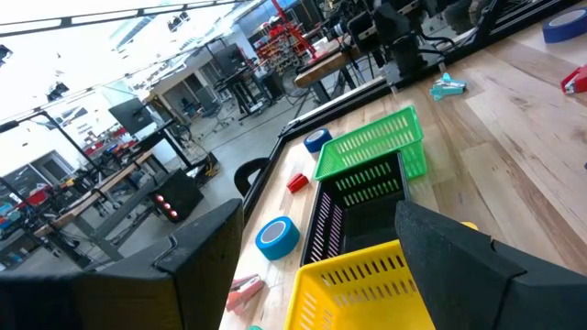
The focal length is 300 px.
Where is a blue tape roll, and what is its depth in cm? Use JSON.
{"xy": [278, 236], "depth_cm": 40.9}
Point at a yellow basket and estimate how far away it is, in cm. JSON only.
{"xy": [355, 290], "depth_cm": 27.0}
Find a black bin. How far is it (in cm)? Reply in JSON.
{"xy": [359, 195], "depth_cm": 40.1}
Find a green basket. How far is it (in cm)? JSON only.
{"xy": [392, 133], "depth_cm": 45.9}
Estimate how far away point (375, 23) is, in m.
0.477
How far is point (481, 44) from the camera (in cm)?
63.5
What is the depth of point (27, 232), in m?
3.250
